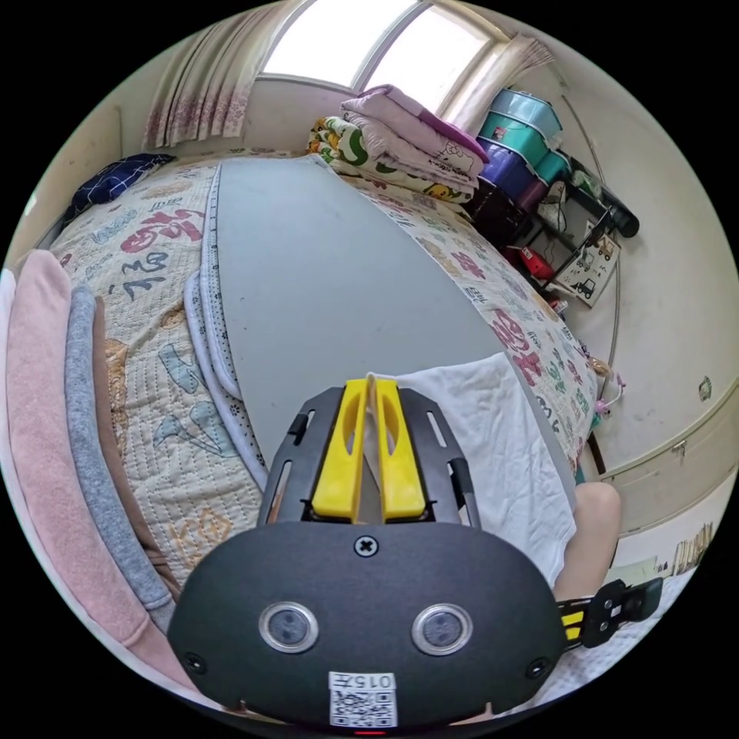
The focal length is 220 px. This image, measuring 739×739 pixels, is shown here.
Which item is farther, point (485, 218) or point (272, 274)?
point (485, 218)

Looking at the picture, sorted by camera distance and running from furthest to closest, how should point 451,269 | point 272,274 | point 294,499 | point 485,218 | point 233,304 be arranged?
point 485,218 → point 451,269 → point 272,274 → point 233,304 → point 294,499

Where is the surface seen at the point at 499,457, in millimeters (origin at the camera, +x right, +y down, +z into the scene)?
(193, 122, 276)

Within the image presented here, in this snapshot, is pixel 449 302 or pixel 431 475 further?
pixel 449 302

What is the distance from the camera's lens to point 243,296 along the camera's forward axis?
24.8 centimetres

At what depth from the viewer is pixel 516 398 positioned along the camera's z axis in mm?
350

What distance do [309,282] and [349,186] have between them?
73.2cm

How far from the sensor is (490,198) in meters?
1.234

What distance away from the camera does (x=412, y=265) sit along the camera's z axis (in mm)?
453

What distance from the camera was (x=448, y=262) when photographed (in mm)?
608

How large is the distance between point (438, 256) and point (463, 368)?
17.85 inches

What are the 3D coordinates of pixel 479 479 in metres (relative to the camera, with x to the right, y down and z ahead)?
(0.142, 0.136, 0.245)

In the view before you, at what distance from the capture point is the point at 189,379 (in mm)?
198

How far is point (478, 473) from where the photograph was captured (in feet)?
0.817

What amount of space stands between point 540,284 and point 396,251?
1.930m

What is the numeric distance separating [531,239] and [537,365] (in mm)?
2288

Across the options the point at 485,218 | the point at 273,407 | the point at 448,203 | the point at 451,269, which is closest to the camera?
the point at 273,407

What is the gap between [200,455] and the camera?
0.170 metres

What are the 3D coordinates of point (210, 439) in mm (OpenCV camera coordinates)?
(-167, 66, 183)

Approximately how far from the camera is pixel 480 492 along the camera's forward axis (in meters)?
0.236

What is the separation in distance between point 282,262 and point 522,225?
7.844 ft

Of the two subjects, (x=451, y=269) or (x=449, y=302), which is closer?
(x=449, y=302)

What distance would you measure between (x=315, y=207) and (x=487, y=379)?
0.585 meters
